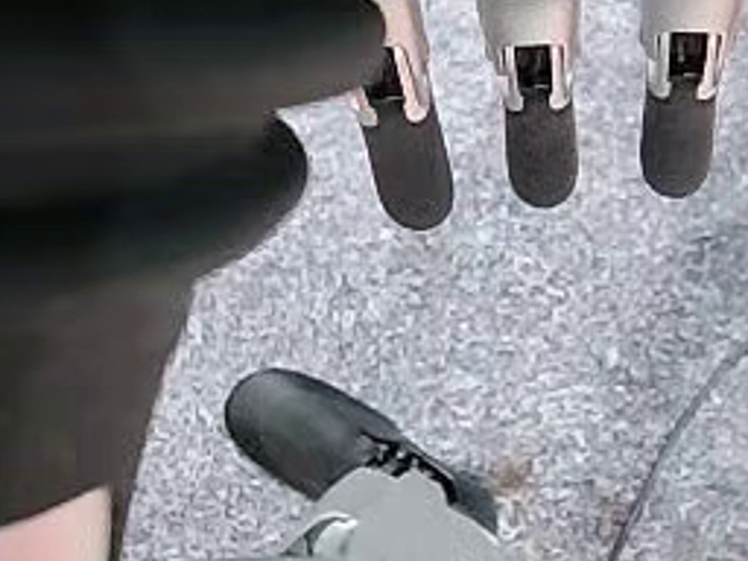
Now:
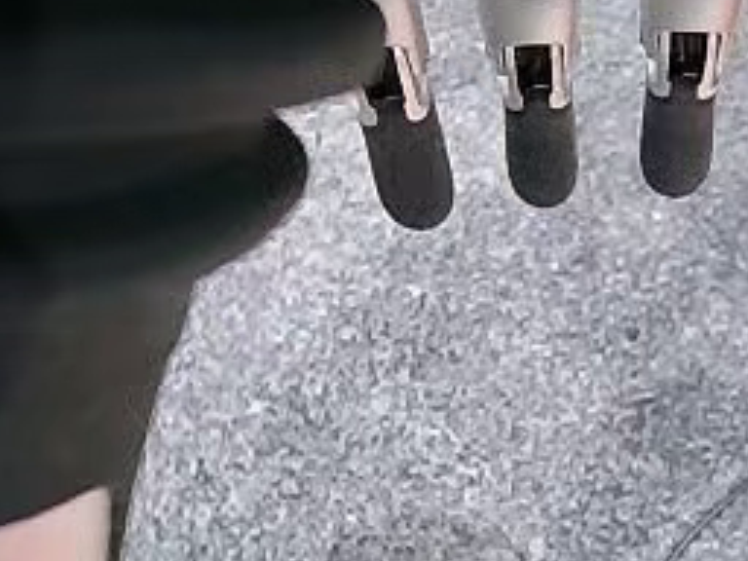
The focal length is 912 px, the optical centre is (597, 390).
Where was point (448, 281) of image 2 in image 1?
hidden
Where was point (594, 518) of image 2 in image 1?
[660, 334]
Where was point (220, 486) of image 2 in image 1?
[360, 296]
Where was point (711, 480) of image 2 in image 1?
out of view
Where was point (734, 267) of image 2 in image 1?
out of view
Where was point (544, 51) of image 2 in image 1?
on the gripper
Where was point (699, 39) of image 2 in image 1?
on the gripper
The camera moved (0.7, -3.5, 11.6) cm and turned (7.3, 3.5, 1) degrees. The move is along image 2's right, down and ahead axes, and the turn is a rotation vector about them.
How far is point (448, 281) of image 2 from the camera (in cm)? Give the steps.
In image 1: hidden, so can't triangulate
Depth ≈ 58.0 cm
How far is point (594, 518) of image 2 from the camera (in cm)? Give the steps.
In image 1: (660, 334)
Lens distortion: small
With the camera's turn undone = (660, 334) rotated by (-7.3, -3.5, -1) degrees = (604, 450)
Disparity in y = 450 - 518 = -68 px
Pixels from centre = 450 - 390 = 60 px
Depth = (focal length × move down - pixels from centre × move ahead) / disparity = (912 × (-3.5) - 60 × 11.6) / (-68) = (-3192 - 696) / (-68) = -3888 / (-68) = 57.2 cm
